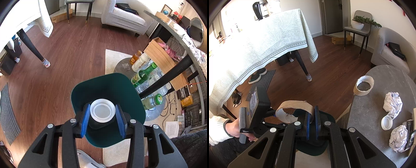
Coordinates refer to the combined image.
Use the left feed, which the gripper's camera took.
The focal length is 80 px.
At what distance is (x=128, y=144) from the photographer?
0.426 metres

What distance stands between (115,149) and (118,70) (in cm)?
52.8

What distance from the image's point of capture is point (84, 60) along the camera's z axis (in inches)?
25.05

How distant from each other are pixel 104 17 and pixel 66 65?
0.815m

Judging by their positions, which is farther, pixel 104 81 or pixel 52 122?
pixel 52 122

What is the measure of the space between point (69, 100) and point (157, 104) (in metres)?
0.503

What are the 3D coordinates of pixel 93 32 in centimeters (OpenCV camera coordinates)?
(-11.3, -67.0, 84.7)

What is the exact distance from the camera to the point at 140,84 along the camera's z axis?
447 mm

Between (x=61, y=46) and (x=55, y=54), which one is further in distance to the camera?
(x=61, y=46)

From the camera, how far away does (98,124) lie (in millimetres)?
451

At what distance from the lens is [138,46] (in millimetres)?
935

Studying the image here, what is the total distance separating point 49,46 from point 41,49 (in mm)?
105

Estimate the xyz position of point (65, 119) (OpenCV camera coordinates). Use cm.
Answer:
(-23.6, 21.4, 42.7)

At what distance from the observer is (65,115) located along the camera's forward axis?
17.27 inches

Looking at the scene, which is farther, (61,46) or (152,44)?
(61,46)

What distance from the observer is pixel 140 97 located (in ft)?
1.035

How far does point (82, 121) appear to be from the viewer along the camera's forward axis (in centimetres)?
7.8
